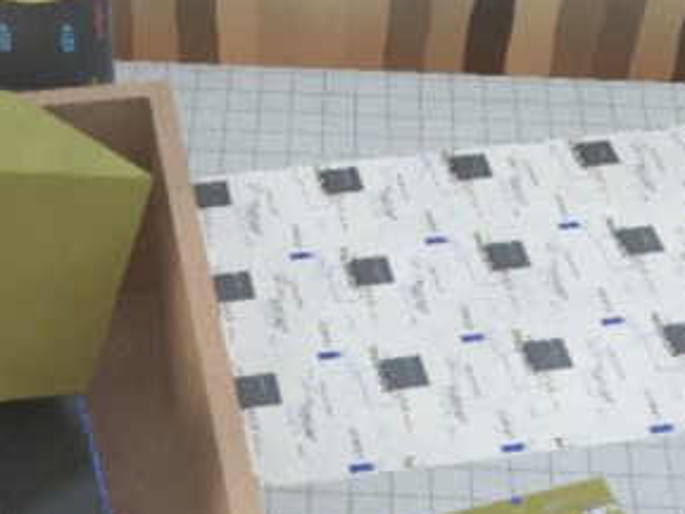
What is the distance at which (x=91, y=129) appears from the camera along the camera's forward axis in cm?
72.5

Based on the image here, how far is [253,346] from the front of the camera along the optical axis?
778mm

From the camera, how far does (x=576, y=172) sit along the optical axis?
0.882m

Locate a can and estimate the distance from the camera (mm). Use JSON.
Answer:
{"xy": [44, 8], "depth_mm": 775}

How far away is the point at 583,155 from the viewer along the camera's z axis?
0.892 m

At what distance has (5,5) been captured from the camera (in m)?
0.776

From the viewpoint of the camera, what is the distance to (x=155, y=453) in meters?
0.723

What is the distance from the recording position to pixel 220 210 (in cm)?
84.7

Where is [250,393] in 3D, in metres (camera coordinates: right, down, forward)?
(-0.042, 0.062, 0.756)

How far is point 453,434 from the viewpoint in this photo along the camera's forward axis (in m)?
0.744

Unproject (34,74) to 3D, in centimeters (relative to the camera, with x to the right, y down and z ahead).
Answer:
(-14.8, -8.8, 80.0)
